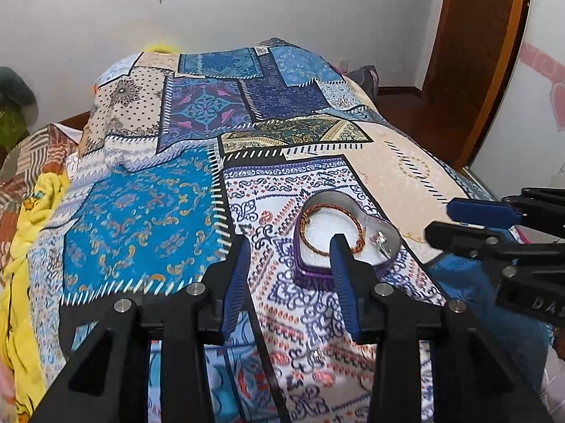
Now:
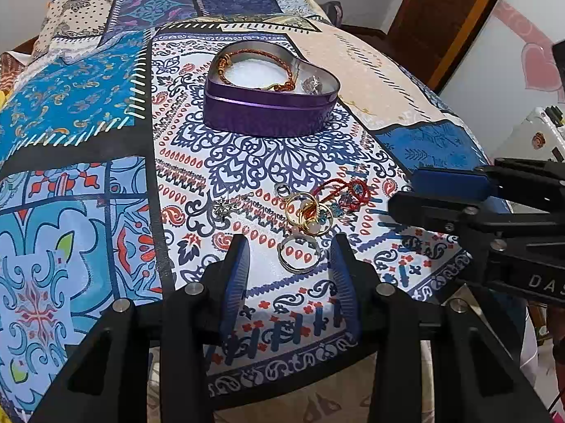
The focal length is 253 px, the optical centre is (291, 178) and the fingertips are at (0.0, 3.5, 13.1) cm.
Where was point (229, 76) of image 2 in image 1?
[310, 236]
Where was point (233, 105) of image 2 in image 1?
[320, 277]
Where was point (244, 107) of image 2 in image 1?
[329, 277]
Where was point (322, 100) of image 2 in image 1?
[388, 261]
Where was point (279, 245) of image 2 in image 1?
[359, 375]
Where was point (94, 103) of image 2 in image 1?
[181, 246]
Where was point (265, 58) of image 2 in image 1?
[337, 211]
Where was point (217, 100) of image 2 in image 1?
[309, 275]
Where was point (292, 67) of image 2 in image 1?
[361, 222]
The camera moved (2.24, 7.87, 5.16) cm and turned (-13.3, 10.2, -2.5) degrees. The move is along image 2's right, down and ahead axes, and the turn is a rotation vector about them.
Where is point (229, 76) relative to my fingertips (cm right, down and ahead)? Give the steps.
Same point in image 1: (310, 236)
Lens distortion: too large to triangulate
Depth ≈ 17.7 cm
Right of the camera ≈ -4.7 cm
Down from the camera ≈ -7.7 cm
From the fingertips = (right, down, depth) - fingertips = (-4.7, -7.7, 17.7) - (0.0, 3.5, 13.1) = (-4.7, -11.2, 4.6) cm
Between the fingers? no
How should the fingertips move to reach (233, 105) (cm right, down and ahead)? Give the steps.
Same point in image 1: (320, 277)
Lens distortion: too large to triangulate
Depth ≈ 14.9 cm
Right of the camera ≈ -3.6 cm
Down from the camera ≈ -4.5 cm
From the fingertips = (right, down, depth) - fingertips = (-3.6, -4.5, 14.9) - (0.0, 3.5, 13.1) = (-3.6, -8.0, 1.8) cm
Between the fingers? no
